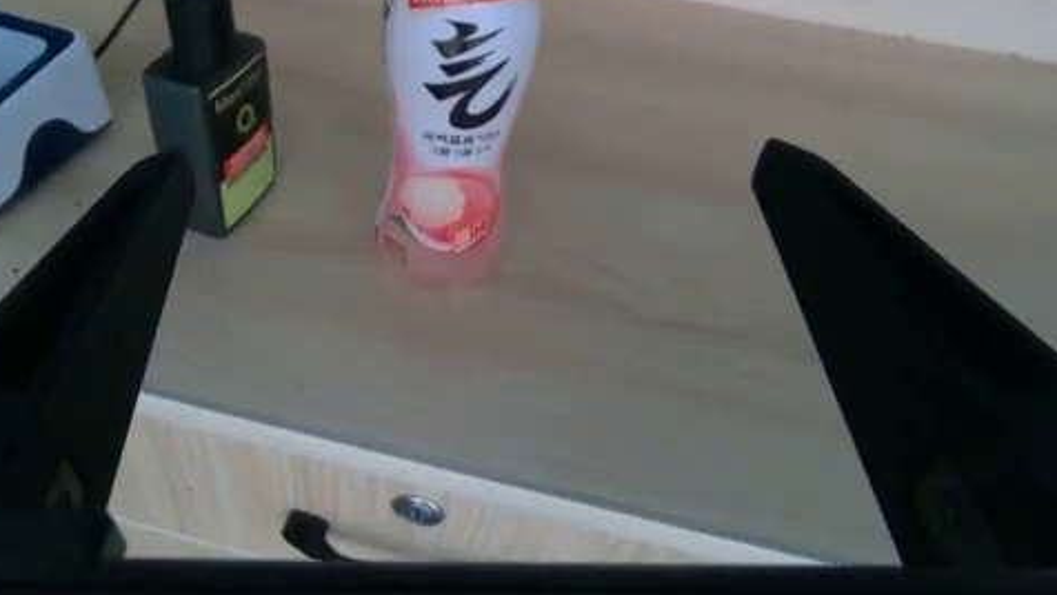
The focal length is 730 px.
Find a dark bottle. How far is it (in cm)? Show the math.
Location: (218, 109)
Endpoints: (148, 108), (269, 93)
Size in the image = sqrt((269 - 148)**2 + (108 - 93)**2) = 122 px
Actual size ~ 6.3 cm
Distance from the camera = focal length * actual size / size in the image = 730 * 6.3 / 122 = 37.7 cm
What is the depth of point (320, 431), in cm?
32.9
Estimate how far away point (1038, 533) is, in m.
0.067
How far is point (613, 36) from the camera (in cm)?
60.6
